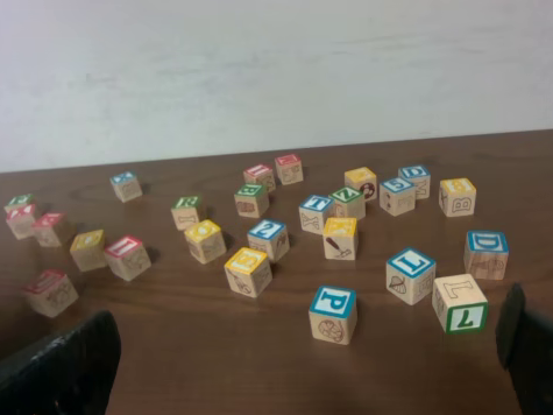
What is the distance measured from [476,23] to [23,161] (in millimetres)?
786

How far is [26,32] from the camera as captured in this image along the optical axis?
1.953 feet

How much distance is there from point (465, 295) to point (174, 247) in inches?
12.04

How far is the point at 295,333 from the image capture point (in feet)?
1.00

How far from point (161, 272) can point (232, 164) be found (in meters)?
0.25

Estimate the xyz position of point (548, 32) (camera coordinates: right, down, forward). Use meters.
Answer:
(0.374, -0.241, 0.486)

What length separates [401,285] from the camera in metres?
0.31

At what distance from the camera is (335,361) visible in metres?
0.28

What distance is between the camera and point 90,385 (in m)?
0.09

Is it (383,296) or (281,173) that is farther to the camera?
(281,173)

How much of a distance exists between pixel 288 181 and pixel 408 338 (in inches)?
11.41

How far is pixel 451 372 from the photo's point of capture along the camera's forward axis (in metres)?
0.25

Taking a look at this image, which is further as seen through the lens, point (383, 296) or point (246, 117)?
point (246, 117)

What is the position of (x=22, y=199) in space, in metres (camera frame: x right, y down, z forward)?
(-0.346, -0.010, 0.543)

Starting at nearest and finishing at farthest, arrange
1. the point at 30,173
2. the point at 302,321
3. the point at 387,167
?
the point at 302,321, the point at 387,167, the point at 30,173

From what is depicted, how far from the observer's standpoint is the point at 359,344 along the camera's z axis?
286 millimetres

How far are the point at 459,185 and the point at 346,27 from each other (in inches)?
11.04

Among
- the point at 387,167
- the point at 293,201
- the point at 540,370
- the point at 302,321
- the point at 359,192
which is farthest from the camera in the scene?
the point at 387,167

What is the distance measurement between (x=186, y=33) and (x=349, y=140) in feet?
0.96

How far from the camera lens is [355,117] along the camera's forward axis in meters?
0.59

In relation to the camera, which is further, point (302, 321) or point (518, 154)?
point (518, 154)

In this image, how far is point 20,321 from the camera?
37.5 cm

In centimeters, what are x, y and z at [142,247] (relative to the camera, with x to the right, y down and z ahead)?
(-13.5, 4.1, 39.7)
